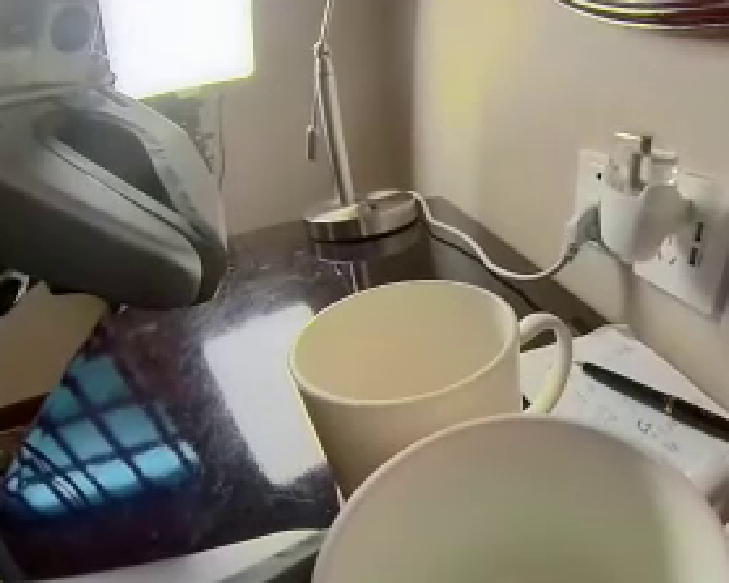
What is the distance between the camera and the spot at x=555, y=92, in metres? A rough figure will do.
The depth is 0.35 m.
What is the distance between the camera and the spot at x=722, y=325, in metres? A rough figure will do.
The depth is 0.18 m.
What is the distance between the camera and the spot at x=364, y=563, in metres? A rough figure will do.
The depth is 0.09 m.
